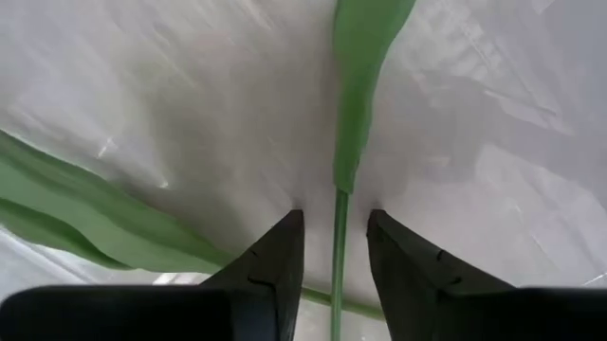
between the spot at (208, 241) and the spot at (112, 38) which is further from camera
The spot at (208, 241).
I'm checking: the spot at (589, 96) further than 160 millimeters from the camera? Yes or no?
No.
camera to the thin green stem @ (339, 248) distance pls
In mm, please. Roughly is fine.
Roughly 106 millimeters.
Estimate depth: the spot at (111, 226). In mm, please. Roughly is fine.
Roughly 97 millimeters.
